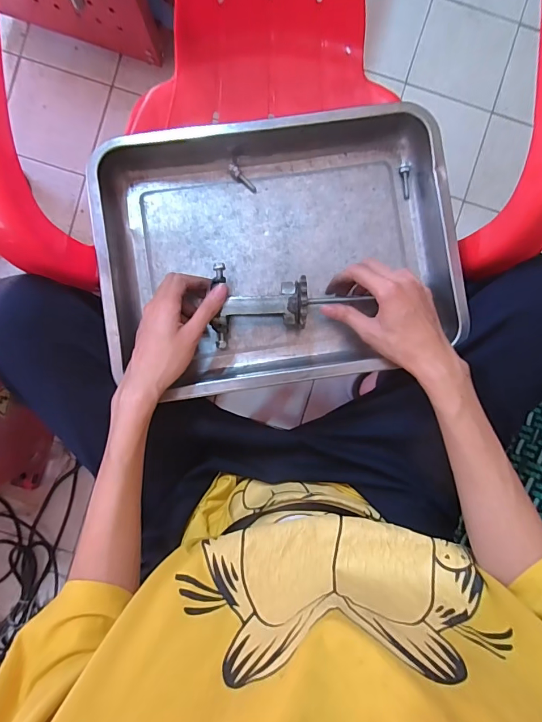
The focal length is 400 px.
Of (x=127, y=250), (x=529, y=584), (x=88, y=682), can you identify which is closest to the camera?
(x=88, y=682)

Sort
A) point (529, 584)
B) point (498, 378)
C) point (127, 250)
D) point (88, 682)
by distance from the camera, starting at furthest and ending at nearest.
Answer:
point (127, 250)
point (498, 378)
point (529, 584)
point (88, 682)

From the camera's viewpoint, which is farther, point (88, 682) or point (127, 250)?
point (127, 250)

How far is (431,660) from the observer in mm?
256

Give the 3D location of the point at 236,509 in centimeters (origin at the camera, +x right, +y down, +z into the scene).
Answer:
(-4.1, 17.8, 48.3)

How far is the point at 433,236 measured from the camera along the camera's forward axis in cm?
46.0

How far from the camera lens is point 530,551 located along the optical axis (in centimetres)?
34.6

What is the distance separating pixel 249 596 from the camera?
0.334 metres

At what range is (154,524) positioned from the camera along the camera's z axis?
0.459 metres

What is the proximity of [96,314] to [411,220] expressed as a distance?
14.88 inches

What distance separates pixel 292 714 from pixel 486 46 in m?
1.226

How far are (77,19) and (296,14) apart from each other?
20.61 inches

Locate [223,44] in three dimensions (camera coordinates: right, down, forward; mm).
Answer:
(-58, -383, 487)

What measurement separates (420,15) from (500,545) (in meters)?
1.076

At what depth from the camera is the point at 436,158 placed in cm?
44.9

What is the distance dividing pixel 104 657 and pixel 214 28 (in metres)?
0.623

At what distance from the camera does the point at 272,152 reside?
49.3 cm

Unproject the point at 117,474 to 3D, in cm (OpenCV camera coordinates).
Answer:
(-14.1, 10.5, 37.0)

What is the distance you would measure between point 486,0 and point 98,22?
2.737 feet

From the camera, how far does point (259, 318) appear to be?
19.03 inches

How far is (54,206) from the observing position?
35.71 inches

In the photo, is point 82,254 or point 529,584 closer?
point 529,584

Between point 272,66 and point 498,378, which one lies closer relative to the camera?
point 498,378
